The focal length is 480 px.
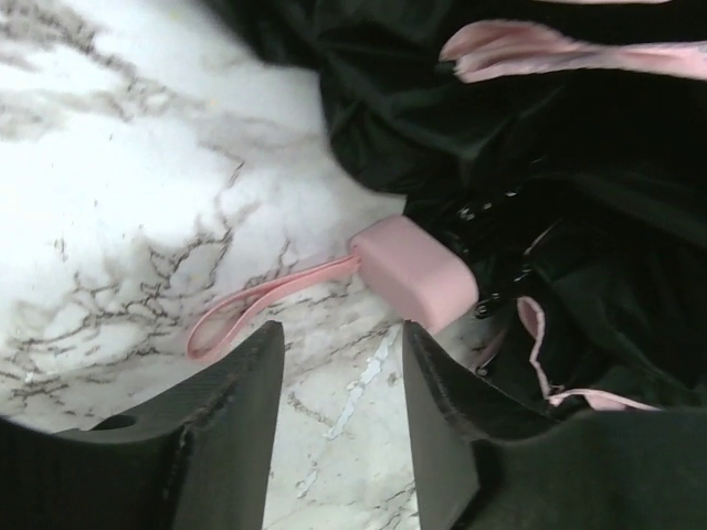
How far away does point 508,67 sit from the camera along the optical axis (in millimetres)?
132

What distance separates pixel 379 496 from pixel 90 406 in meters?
0.131

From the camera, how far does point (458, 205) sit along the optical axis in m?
0.189

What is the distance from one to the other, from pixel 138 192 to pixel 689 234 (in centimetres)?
17.7

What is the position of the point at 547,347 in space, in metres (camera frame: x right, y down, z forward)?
(0.076, 0.032, 0.183)

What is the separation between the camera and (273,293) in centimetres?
19.3

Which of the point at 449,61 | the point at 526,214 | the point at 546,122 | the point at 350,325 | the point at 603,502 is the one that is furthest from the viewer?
the point at 350,325

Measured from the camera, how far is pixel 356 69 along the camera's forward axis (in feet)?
0.539

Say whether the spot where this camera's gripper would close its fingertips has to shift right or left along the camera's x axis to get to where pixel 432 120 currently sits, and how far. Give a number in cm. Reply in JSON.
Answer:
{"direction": "right", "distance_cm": 3.0}

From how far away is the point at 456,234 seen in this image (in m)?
0.192

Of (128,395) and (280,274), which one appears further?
(280,274)

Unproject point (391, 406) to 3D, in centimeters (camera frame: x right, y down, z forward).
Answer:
(1.8, 6.6, 22.2)

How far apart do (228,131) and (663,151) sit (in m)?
0.149

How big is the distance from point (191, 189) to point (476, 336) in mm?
155

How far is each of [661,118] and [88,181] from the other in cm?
18.4

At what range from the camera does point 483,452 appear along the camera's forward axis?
4.7cm

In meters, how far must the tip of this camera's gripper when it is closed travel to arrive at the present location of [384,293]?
0.049

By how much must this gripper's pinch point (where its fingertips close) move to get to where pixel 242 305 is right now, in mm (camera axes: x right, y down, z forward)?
(-40, -5, 39)

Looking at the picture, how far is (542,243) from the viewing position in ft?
0.607

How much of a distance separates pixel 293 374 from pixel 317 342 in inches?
0.65

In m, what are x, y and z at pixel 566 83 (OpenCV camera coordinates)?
(0.068, -0.058, 0.151)

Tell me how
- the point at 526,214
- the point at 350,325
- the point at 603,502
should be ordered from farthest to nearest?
the point at 350,325, the point at 526,214, the point at 603,502

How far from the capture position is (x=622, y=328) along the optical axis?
161mm

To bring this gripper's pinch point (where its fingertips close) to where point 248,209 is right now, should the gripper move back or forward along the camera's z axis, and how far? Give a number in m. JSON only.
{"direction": "forward", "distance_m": 0.039}

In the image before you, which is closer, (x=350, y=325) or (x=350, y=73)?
(x=350, y=73)

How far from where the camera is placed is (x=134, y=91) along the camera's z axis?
0.168 m
